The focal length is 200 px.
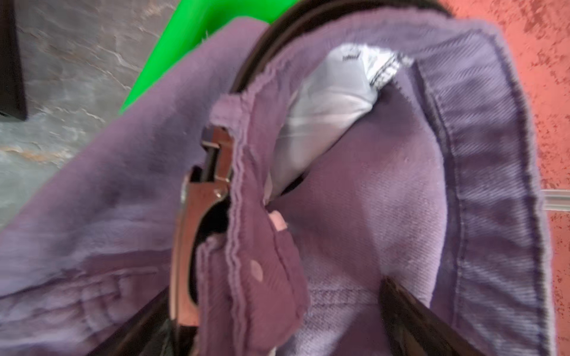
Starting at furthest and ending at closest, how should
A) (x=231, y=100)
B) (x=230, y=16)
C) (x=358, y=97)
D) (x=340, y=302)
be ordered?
(x=230, y=16)
(x=358, y=97)
(x=340, y=302)
(x=231, y=100)

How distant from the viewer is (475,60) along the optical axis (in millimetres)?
96

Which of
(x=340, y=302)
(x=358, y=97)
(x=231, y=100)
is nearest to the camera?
(x=231, y=100)

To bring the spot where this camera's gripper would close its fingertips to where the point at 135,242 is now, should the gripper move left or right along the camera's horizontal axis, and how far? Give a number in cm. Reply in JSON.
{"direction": "left", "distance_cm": 7.7}

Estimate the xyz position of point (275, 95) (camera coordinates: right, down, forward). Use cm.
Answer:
(-0.3, -3.0, 7.8)

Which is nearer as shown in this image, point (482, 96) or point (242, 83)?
point (242, 83)

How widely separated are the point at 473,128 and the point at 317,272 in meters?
0.11

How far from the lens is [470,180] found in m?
0.11

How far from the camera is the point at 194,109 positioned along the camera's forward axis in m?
0.10

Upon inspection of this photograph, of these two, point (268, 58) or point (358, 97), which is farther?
point (358, 97)

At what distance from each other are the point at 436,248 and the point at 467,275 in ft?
0.10

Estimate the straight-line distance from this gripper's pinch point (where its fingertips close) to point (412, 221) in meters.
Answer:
0.07

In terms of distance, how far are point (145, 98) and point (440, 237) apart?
15.2cm

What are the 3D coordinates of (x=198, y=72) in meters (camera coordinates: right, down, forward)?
(-0.042, -0.049, 0.099)

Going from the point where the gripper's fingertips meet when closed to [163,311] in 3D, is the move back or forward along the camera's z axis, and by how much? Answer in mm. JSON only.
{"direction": "back", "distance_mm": 18}

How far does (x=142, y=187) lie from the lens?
0.327 feet

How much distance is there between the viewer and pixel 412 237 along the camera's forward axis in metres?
0.09

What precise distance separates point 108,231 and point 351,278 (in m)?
0.12

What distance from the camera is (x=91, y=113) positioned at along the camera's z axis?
0.593ft

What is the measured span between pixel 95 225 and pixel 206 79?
0.273 ft

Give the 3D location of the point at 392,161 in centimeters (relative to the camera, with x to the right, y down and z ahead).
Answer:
(5.6, -0.7, 10.2)

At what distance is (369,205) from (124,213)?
0.398 ft

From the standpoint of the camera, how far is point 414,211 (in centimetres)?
9.7

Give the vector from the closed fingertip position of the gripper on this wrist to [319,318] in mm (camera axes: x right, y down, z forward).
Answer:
(16, 10, -5)

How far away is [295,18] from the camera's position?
0.259 feet

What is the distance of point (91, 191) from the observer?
85 mm

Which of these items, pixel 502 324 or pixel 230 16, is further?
pixel 230 16
